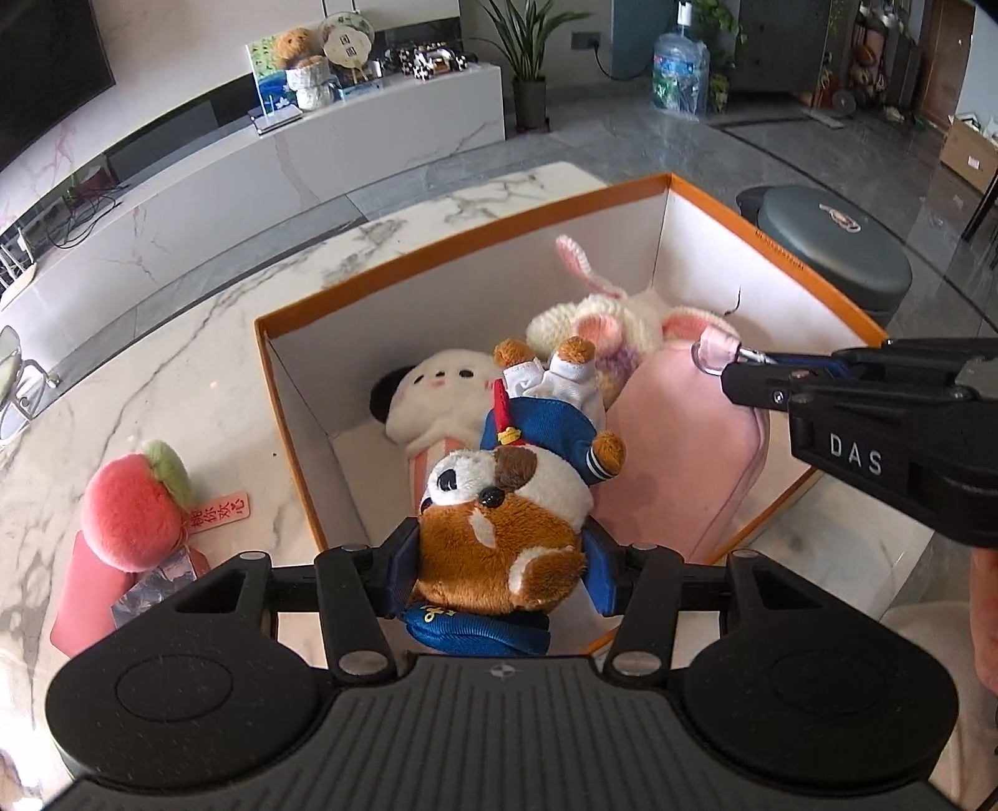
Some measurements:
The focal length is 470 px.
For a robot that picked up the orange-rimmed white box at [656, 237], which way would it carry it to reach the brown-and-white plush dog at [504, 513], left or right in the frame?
left
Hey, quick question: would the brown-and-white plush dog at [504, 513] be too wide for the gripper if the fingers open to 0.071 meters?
no
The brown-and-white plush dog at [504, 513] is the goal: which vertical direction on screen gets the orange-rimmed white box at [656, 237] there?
down
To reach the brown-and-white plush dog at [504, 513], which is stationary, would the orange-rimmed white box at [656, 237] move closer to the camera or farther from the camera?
closer
